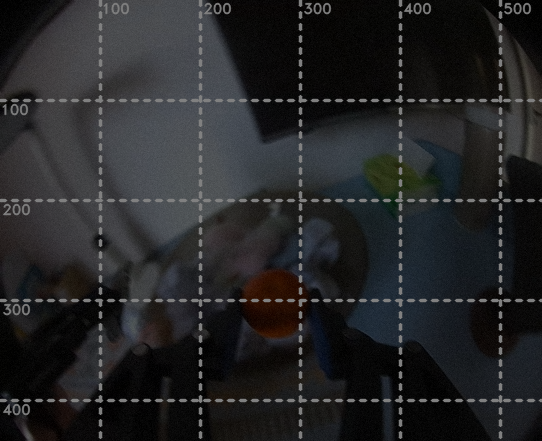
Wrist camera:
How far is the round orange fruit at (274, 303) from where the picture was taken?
9.8 centimetres
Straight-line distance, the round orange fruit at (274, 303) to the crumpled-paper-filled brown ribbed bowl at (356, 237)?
12.0 centimetres
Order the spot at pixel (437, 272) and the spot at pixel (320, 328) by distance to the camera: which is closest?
The spot at pixel (320, 328)
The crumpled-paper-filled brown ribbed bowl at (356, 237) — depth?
18.4 centimetres
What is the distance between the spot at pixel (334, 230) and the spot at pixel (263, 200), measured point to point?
12.7 centimetres
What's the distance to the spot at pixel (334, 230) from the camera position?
20.7 centimetres
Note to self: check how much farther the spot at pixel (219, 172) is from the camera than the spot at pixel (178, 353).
30.9 centimetres
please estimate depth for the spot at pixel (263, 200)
29.8 centimetres
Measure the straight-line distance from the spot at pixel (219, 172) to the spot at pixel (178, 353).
35.7 centimetres
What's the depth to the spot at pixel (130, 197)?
34.8 centimetres
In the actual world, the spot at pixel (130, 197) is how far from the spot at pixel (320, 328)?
42.6 centimetres
